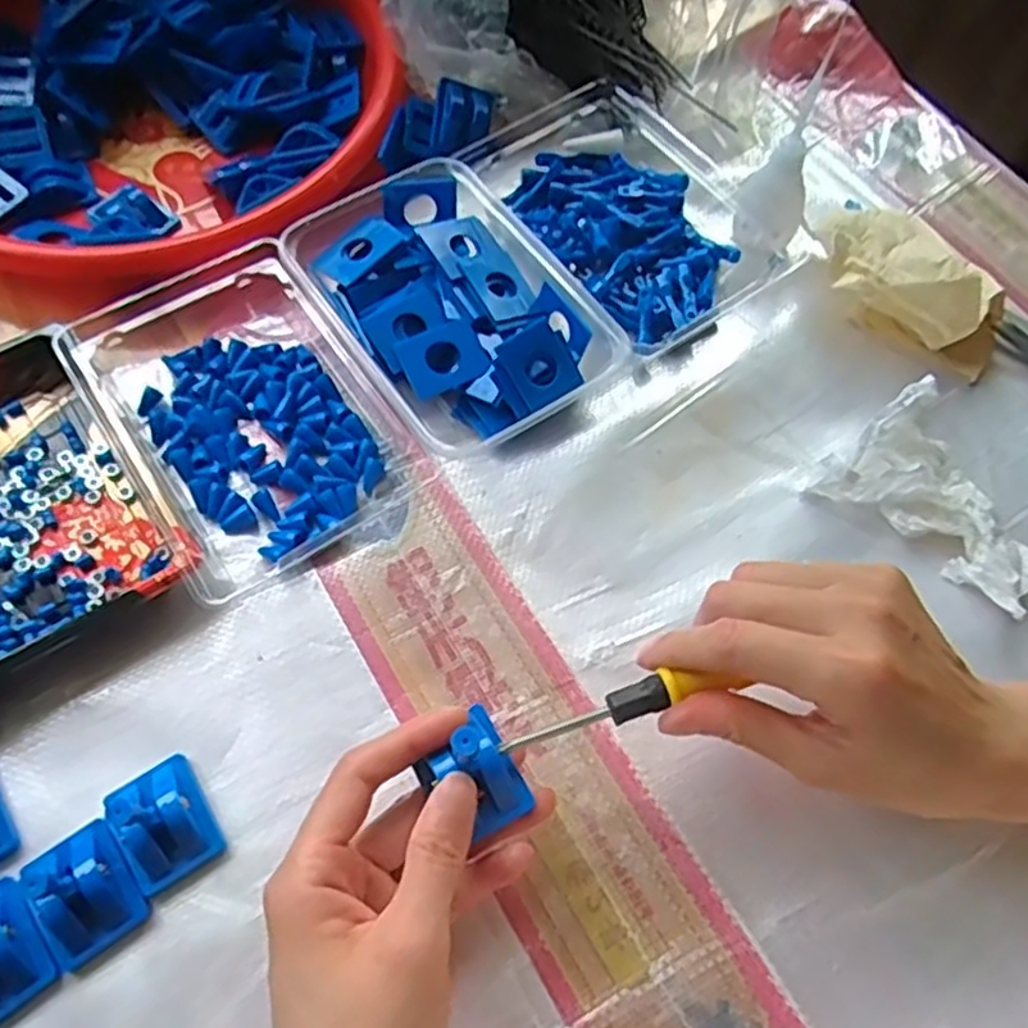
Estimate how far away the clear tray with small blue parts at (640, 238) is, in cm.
46.7
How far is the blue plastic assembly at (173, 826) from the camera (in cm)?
32.6
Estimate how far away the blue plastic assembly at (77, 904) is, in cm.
31.5
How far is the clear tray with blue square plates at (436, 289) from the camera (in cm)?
42.6
